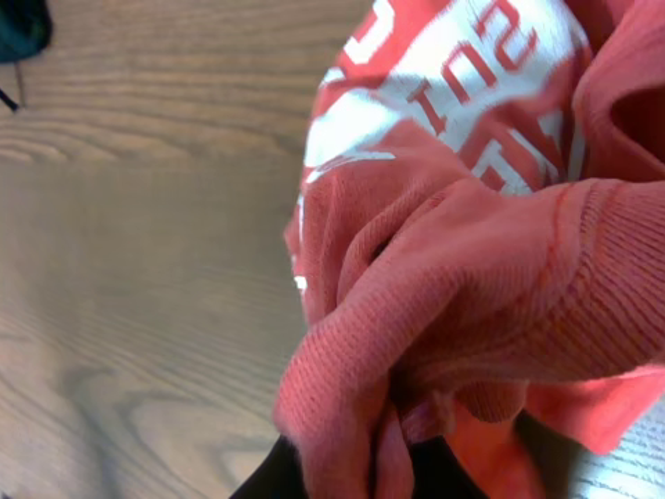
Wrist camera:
Compared with point 337,204, point 277,82 is farther from the lens by 16 centimeters.
The camera is separated from point 349,49 by 20 centimeters.
The camera's distance to point 153,211 is greater than its distance to point 334,434 by 29 centimeters.
The estimated depth of point 502,172 from the camera is 15 centimeters.
The range from the camera to point 207,239 is 32 centimeters.
